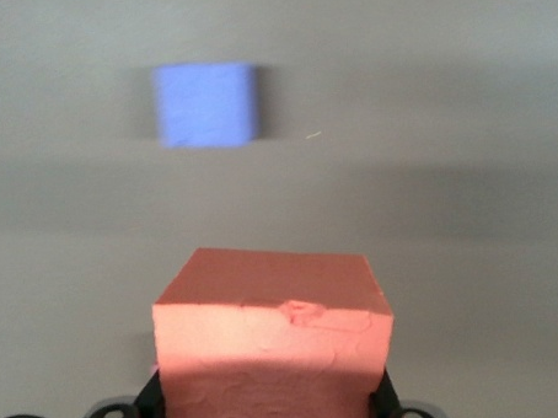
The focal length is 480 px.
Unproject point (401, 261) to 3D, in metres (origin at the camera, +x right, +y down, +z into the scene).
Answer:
(0.114, 0.049, 0.438)

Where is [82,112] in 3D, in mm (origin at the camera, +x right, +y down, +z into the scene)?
(-167, -83, 416)

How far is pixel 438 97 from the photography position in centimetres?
39.2

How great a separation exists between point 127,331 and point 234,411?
37.7 cm

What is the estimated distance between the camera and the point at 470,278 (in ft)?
1.438

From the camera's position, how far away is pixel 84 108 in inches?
16.34

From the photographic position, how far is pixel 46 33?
39.8 centimetres

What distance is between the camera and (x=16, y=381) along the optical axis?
0.504 m

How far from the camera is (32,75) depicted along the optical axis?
40.9cm

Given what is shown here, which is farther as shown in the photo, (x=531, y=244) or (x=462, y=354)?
(x=462, y=354)

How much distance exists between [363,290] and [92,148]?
34.9 centimetres

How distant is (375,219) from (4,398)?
42.9 centimetres

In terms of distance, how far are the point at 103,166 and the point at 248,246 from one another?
0.147 metres

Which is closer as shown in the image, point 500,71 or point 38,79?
point 500,71

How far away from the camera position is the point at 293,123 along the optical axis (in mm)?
407

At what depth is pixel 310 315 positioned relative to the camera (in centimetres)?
12.6

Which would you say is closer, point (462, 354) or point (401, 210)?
point (401, 210)

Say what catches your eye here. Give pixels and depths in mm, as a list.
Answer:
- orange block [271,341]: 128 mm
- purple cube [207,105]: 349 mm
